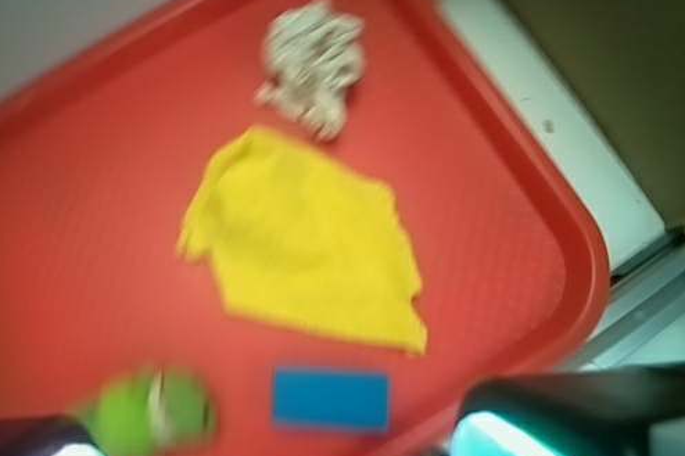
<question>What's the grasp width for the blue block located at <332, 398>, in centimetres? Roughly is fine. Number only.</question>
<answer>3</answer>
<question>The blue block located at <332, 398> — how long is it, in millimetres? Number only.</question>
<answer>67</answer>
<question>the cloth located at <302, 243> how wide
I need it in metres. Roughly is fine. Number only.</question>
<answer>0.11</answer>
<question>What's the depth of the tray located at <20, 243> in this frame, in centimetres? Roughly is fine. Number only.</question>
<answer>30</answer>
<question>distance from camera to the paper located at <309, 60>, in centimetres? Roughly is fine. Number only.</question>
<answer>29</answer>
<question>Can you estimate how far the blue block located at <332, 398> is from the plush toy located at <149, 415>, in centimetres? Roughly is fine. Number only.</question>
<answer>10</answer>
